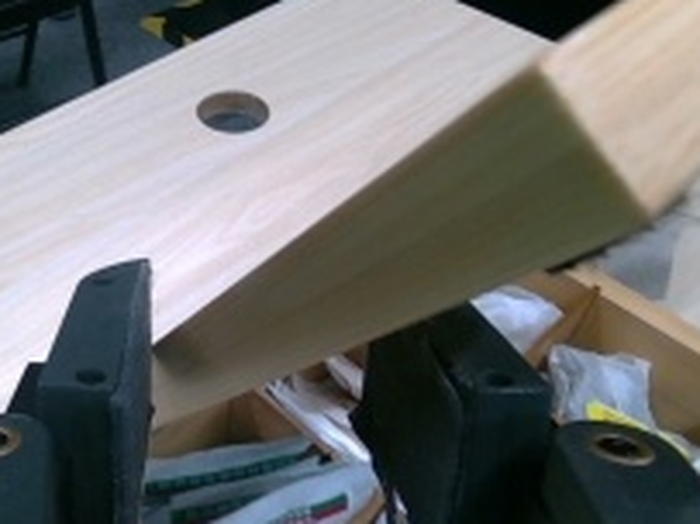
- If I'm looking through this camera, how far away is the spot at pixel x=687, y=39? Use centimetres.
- Somewhere near 5.0 cm.
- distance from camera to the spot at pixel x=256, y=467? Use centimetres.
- Estimated at 24.0 cm.
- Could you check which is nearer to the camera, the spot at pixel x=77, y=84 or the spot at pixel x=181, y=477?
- Going with the spot at pixel x=181, y=477.
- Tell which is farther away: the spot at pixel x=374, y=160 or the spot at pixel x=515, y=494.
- Looks like the spot at pixel x=374, y=160.
